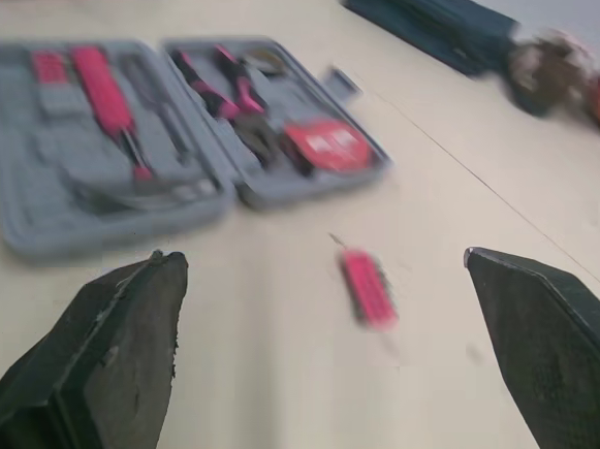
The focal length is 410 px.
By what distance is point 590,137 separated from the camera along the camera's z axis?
51.6 centimetres

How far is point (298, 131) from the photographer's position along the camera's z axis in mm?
306

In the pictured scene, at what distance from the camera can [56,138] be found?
0.818 feet

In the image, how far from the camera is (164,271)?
3.34 inches

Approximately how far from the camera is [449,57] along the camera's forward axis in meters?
0.549

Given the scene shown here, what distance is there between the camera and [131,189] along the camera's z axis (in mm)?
237

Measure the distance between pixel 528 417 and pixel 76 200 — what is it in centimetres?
23.1

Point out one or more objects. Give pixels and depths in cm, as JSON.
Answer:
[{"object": "bit holder", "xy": [368, 284], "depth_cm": 24.5}]

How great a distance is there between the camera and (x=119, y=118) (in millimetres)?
267

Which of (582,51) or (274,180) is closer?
(274,180)

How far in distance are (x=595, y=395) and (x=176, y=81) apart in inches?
12.91

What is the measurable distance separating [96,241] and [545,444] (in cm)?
20.3

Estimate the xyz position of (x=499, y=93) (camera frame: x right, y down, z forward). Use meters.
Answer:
(0.266, -0.175, 0.535)

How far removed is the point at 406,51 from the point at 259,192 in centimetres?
39.9

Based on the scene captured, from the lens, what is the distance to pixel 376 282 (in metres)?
0.246

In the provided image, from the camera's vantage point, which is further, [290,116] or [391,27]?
[391,27]

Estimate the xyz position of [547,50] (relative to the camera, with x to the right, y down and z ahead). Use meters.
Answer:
(0.313, -0.221, 0.504)

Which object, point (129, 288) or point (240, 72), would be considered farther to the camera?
point (240, 72)
